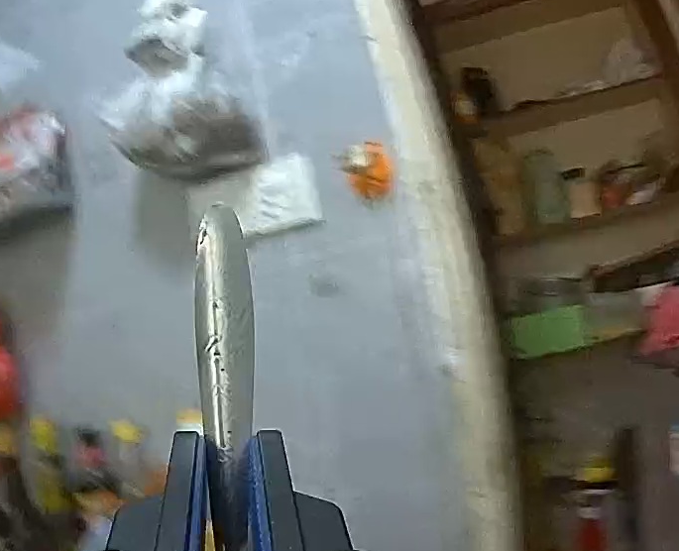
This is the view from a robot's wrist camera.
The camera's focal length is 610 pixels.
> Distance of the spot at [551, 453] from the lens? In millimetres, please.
1863 mm
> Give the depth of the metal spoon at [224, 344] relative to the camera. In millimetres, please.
136 mm
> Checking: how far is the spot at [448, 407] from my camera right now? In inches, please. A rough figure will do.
28 in
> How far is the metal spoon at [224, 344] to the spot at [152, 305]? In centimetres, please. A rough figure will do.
73 cm
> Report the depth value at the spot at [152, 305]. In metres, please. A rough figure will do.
0.83 m
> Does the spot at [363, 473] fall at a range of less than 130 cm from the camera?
yes
